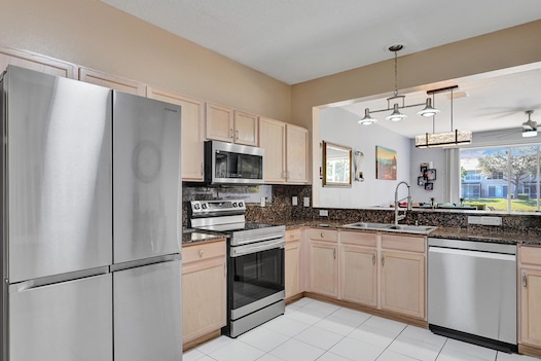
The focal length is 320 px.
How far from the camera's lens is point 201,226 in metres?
3.16

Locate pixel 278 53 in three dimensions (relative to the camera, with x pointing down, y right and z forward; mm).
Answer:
(-1361, 75, 3529)

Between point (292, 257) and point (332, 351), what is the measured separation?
117 cm

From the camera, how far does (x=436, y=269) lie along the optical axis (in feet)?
9.61

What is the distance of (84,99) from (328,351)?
2454 millimetres

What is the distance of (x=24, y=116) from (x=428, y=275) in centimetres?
321

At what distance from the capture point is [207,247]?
2.55m

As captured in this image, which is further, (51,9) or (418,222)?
(418,222)

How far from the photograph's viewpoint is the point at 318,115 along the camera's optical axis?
448cm

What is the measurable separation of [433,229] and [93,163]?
3074 millimetres

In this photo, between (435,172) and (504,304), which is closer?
(504,304)

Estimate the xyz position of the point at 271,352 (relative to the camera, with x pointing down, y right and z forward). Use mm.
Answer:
(1360, 1, 2492)

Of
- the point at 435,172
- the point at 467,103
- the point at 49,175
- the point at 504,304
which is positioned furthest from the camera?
the point at 435,172

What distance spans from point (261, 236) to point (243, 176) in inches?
25.7

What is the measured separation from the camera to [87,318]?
158 centimetres

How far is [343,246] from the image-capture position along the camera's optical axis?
3.50 metres

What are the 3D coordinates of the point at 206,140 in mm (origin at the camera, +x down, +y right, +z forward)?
(-371, -605, 2978)

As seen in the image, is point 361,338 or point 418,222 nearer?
point 361,338

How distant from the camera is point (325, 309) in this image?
3.49 metres

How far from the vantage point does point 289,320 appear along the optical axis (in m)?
3.14

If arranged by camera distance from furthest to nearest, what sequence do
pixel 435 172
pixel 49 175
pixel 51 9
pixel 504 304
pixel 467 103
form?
pixel 435 172
pixel 467 103
pixel 504 304
pixel 51 9
pixel 49 175

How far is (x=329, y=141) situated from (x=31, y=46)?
3.80 m

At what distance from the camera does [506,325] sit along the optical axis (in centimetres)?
261
